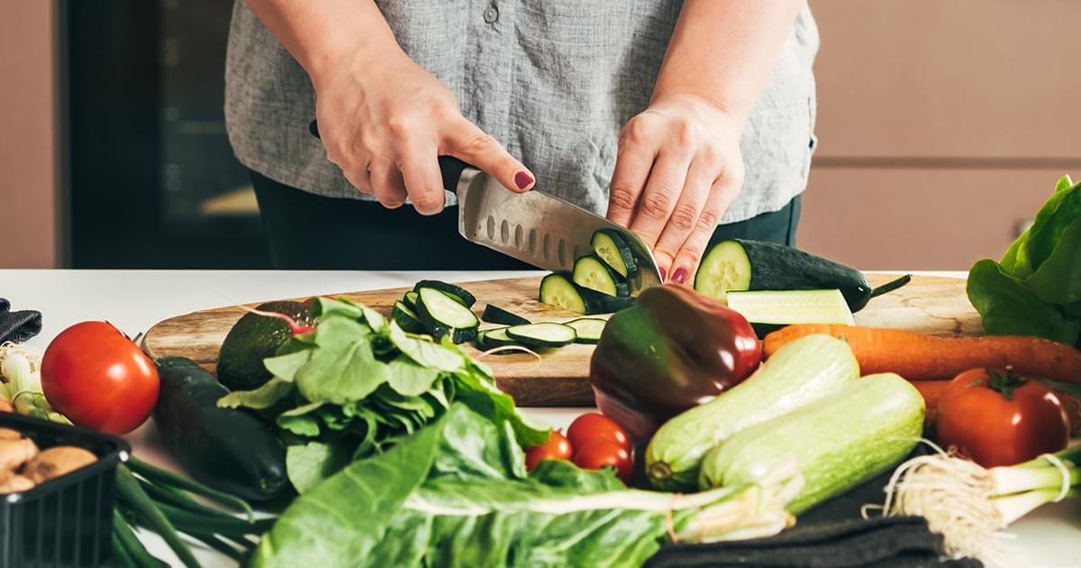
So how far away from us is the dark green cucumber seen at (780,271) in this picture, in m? around 1.351 meters
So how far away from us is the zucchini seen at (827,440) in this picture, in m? around 0.953 meters
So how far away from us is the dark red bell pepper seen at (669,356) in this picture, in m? around 1.027 meters
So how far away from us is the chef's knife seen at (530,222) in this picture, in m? around 1.386 meters
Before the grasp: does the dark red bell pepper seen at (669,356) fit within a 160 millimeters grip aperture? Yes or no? yes
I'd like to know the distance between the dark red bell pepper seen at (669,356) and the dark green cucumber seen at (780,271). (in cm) around 34.7 centimeters
